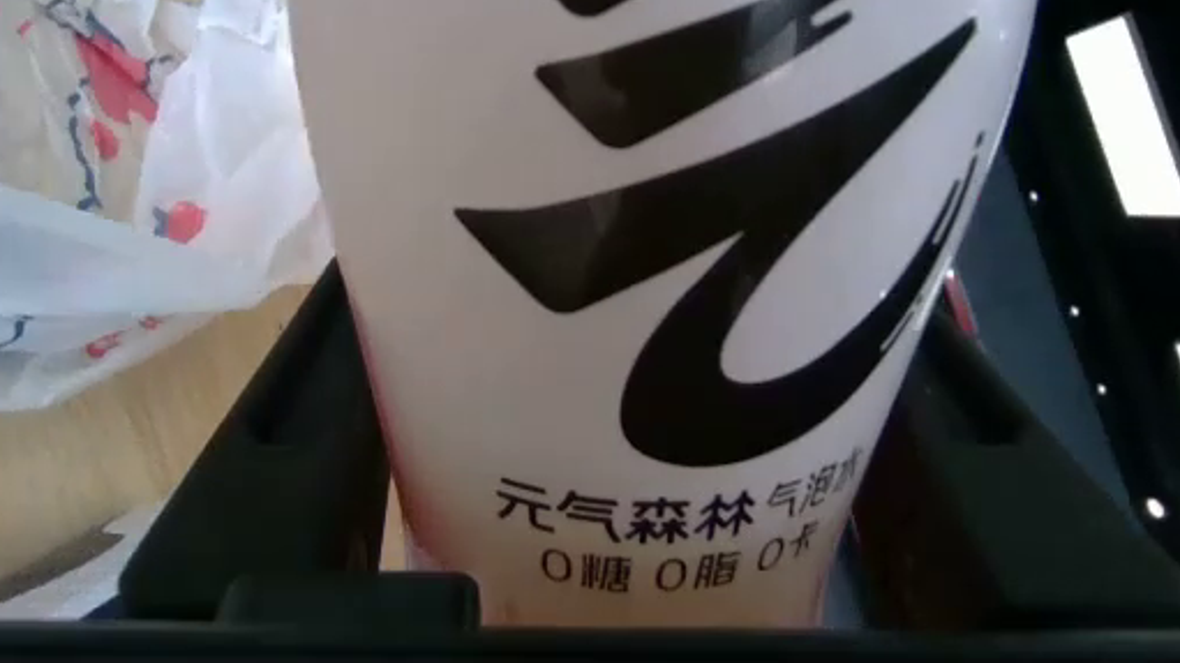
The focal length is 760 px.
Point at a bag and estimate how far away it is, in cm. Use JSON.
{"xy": [40, 280], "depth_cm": 18.1}
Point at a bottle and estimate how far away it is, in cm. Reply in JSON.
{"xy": [661, 38], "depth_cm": 5.2}
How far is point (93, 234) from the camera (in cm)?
19.2
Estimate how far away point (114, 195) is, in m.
0.264
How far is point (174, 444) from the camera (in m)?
0.250
